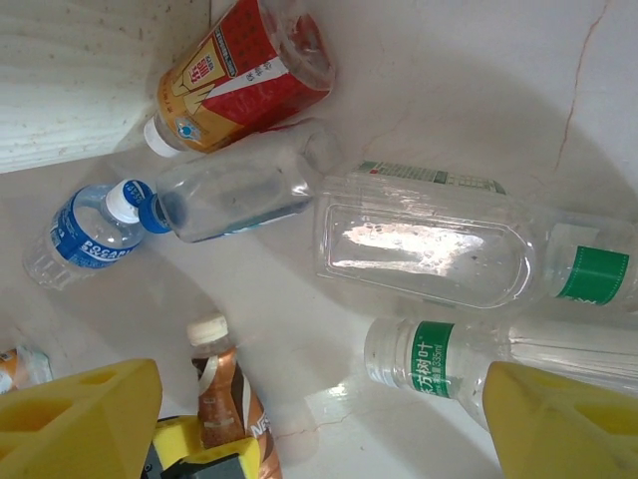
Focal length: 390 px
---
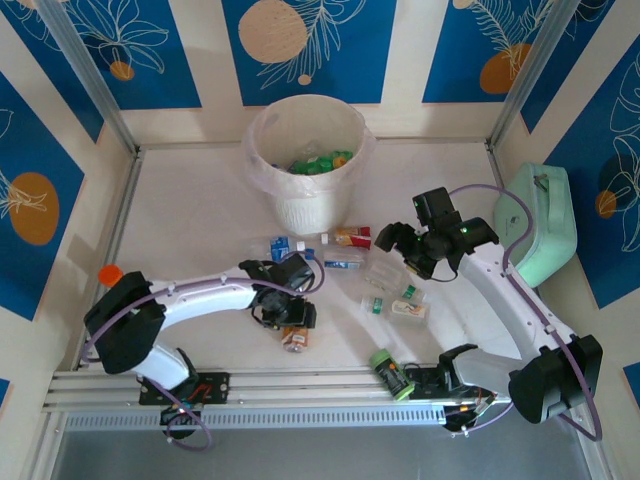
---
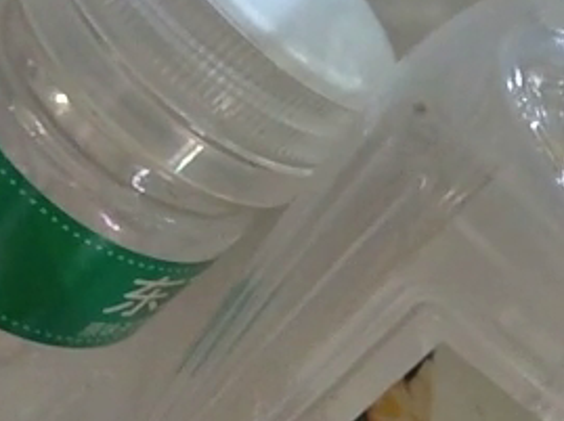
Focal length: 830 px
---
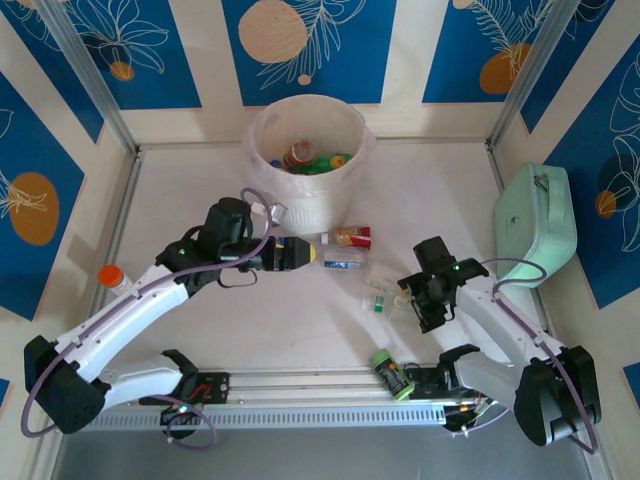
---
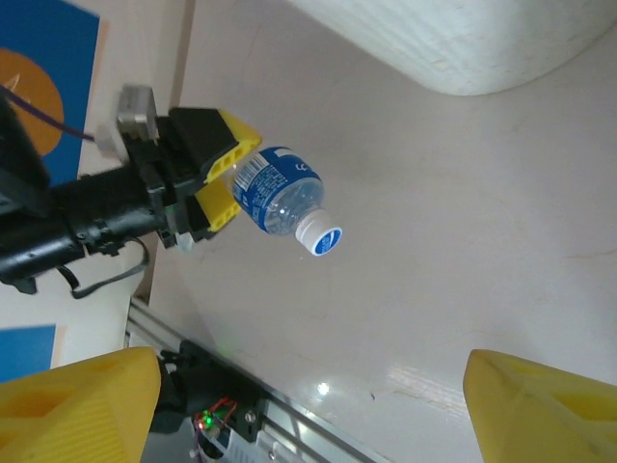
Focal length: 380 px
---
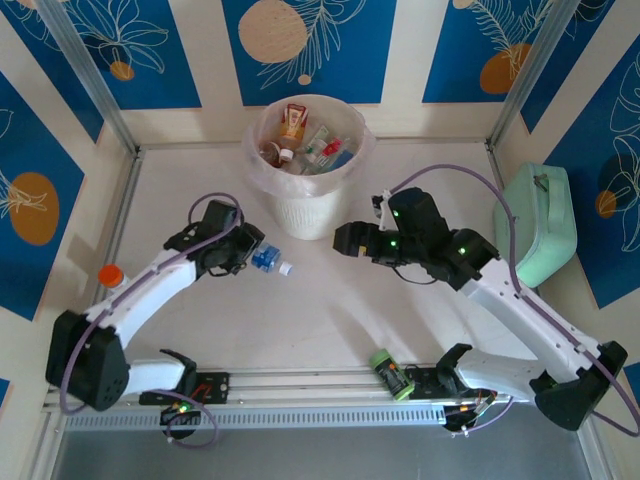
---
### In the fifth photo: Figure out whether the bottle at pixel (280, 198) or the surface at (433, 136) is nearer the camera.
bottle at pixel (280, 198)

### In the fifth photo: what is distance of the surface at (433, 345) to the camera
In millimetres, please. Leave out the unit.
336

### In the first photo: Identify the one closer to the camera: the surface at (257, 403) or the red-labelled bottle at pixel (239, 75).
red-labelled bottle at pixel (239, 75)

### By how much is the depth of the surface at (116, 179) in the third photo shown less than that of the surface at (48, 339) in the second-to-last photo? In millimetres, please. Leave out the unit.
563

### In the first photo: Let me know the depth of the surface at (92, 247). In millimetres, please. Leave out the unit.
310

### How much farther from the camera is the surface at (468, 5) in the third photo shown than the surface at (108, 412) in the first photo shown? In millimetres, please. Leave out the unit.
31

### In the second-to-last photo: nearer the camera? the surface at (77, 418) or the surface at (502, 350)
surface at (77, 418)

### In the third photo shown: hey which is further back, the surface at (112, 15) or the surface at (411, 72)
surface at (411, 72)

